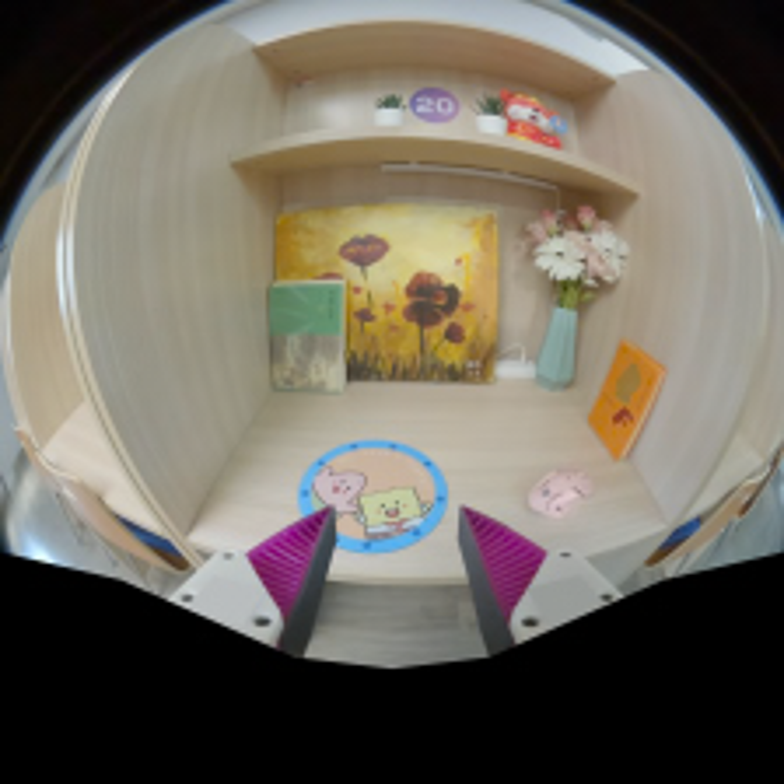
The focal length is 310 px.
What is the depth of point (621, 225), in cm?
40.9
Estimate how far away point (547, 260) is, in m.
0.51
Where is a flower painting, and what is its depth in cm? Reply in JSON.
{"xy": [393, 295], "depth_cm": 63.4}
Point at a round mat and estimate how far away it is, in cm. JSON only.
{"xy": [376, 491], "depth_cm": 42.3}
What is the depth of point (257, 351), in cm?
59.1
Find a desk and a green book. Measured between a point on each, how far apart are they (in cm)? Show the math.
Desk: at (491, 470), depth ≈ 45.7 cm
Green book: at (306, 337), depth ≈ 63.1 cm
Offset across the image ≈ 41.7 cm
Depth offset = 63.1 - 45.7 = 17.4 cm
Total distance = √(offset across the image² + depth offset²) = √(41.7² + 17.4²) = 45.2 cm
